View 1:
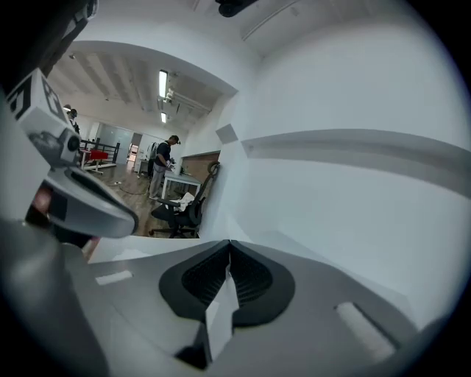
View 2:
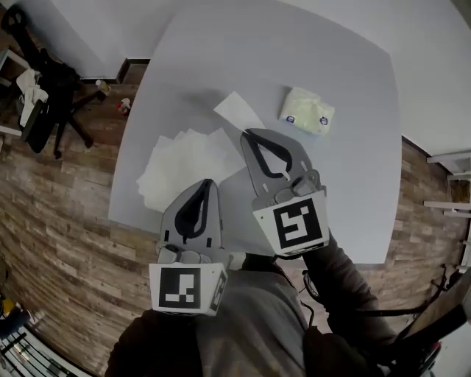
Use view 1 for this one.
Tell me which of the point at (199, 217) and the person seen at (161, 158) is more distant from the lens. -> person seen at (161, 158)
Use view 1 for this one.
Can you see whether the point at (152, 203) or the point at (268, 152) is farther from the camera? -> point at (152, 203)
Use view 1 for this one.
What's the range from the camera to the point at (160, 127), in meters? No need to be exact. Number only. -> 5.2
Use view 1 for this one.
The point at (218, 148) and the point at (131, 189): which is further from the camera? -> point at (131, 189)
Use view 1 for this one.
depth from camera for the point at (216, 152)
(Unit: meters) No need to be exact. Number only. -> 2.2
